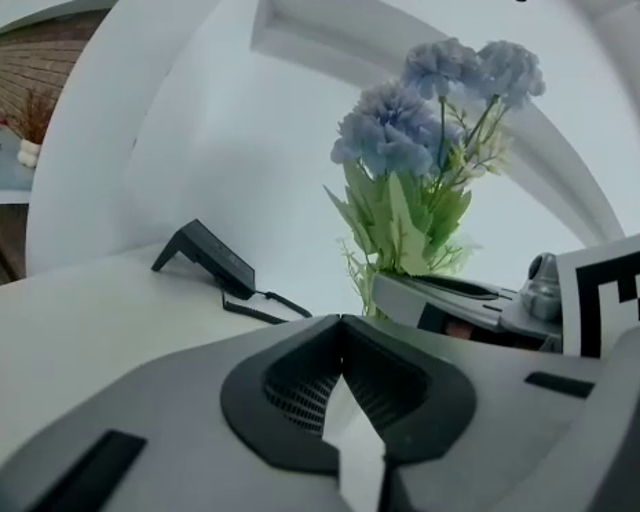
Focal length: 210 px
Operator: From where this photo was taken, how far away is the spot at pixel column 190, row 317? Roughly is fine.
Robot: approximately 0.31 m
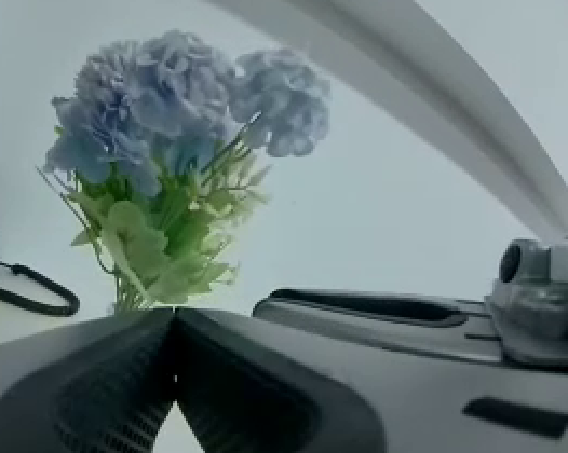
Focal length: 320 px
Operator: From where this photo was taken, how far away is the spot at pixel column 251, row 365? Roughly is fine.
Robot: approximately 0.08 m
